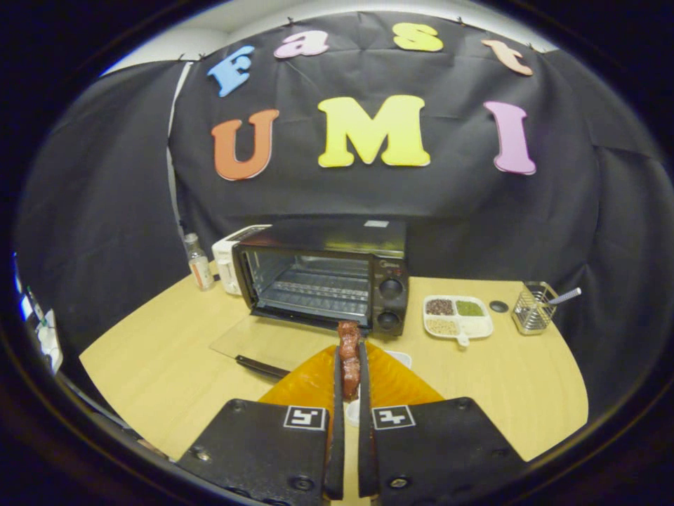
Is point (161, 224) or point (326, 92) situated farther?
point (161, 224)

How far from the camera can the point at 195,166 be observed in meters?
0.782

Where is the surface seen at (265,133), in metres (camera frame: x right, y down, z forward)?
(-0.270, -0.497, 0.681)

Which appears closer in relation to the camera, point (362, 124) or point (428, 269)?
point (362, 124)

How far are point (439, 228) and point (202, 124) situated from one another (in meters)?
1.090

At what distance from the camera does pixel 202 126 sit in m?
0.704

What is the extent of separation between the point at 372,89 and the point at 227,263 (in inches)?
29.76

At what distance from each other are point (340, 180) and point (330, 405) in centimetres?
70.8

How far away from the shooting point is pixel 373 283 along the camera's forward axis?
0.359 m

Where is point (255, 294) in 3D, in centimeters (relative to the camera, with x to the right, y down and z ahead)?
(-18.3, 10.4, 47.8)

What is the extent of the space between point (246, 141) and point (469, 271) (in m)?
0.974

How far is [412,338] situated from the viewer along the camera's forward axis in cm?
39.7

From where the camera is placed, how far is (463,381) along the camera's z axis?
26.8 cm

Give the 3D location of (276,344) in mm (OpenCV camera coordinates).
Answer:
(-123, 209, 408)

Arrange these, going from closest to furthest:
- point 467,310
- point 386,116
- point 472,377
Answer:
point 472,377, point 467,310, point 386,116

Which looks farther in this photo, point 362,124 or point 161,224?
point 161,224

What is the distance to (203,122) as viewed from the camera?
2.280 feet

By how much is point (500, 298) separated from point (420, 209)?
1.270ft

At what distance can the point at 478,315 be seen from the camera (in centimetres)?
41.2

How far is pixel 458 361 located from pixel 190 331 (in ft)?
1.936

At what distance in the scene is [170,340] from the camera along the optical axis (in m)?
0.395

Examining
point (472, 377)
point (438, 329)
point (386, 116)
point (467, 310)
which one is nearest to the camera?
point (472, 377)

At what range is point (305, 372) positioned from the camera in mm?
99
